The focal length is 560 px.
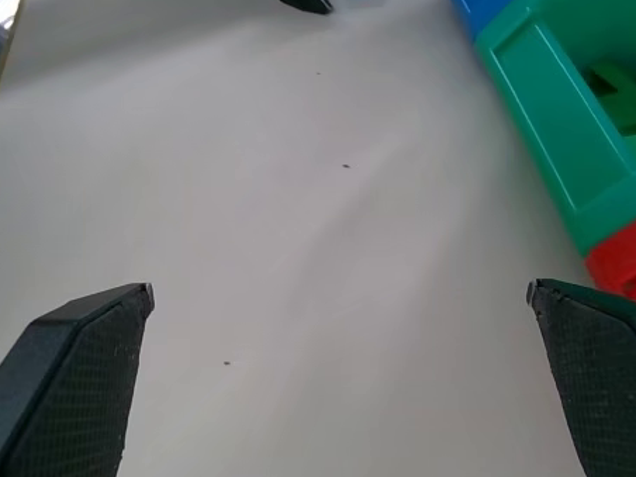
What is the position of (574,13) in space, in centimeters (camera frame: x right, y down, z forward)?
(10.2, -9.0, 22.2)

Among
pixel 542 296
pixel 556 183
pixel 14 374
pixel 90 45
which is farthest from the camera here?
pixel 90 45

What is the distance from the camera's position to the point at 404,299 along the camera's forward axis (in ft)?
0.653

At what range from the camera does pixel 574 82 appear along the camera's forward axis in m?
0.197

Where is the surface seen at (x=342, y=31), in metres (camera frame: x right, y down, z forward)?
(0.014, -0.115, 0.312)

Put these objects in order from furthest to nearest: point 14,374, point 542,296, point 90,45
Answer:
1. point 90,45
2. point 542,296
3. point 14,374

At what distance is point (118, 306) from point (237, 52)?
0.243 metres

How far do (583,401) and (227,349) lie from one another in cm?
13.1

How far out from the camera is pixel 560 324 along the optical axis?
3.61 inches

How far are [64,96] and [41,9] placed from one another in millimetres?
95

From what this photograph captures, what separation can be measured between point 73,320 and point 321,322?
0.129 metres

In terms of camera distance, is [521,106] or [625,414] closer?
[625,414]

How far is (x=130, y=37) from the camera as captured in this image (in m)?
0.310

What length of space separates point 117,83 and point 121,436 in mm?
238

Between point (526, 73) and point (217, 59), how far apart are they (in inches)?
6.33

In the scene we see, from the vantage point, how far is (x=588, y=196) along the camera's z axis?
0.177m

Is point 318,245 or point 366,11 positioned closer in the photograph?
point 318,245

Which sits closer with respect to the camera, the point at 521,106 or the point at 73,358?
the point at 73,358

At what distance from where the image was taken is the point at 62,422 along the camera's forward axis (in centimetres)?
6.5

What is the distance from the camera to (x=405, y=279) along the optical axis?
20.4 cm

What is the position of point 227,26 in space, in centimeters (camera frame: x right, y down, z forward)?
(-5.1, -12.0, 31.7)

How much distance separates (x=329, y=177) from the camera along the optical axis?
0.240 meters

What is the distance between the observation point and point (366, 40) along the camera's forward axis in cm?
30.6
